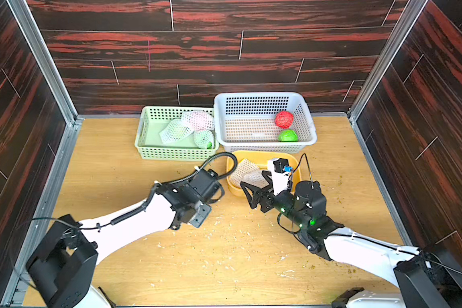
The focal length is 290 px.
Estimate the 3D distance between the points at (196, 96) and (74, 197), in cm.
58.0
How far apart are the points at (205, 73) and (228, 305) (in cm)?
75.2
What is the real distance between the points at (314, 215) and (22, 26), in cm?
99.9
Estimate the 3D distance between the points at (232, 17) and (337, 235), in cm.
68.0
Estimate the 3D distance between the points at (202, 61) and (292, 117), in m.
0.415
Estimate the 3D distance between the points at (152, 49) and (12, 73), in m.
0.431
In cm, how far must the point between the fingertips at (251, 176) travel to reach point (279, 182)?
12.0
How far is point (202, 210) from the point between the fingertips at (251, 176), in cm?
18.0
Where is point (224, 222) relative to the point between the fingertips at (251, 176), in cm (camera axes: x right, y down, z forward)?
-6.9, 15.4, 8.2
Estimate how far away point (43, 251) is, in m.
0.459
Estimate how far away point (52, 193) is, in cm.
103.2
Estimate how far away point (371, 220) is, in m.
0.936
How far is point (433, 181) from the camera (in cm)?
83.3
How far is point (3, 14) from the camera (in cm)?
84.1
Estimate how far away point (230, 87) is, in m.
1.156
